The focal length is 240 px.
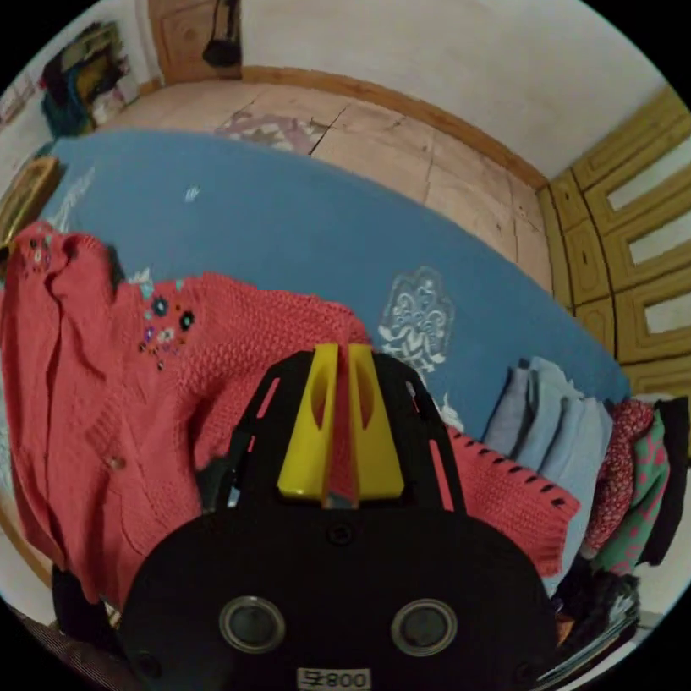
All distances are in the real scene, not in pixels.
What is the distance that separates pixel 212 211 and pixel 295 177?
0.13m

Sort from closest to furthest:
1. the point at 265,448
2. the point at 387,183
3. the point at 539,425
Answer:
the point at 265,448 < the point at 539,425 < the point at 387,183

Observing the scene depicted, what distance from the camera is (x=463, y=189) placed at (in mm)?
1056

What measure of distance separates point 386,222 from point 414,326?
0.519 ft

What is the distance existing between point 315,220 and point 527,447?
40.7cm

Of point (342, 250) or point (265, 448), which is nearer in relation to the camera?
point (265, 448)

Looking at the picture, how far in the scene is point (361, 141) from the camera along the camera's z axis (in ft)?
3.24

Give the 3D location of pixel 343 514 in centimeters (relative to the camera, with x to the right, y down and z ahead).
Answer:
(0.0, 4.0, 4.7)

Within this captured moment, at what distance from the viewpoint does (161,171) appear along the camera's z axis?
0.849 ft

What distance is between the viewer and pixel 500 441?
26.4cm

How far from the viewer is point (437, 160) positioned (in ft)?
3.48

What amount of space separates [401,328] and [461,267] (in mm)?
148

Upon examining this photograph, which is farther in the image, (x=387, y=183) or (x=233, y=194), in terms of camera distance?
(x=387, y=183)

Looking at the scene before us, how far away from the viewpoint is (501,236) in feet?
3.48

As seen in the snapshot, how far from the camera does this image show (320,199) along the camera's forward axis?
0.982 feet

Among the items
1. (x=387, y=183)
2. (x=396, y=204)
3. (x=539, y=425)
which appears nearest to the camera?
(x=539, y=425)

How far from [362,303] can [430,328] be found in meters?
0.10

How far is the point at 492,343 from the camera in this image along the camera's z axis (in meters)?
0.32

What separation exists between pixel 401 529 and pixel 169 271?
1.139 ft

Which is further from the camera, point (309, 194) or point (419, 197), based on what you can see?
point (419, 197)

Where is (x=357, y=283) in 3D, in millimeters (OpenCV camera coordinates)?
(15, -78, 291)

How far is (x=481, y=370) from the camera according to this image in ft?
1.01

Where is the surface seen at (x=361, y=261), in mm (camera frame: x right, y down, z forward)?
(22, -109, 296)
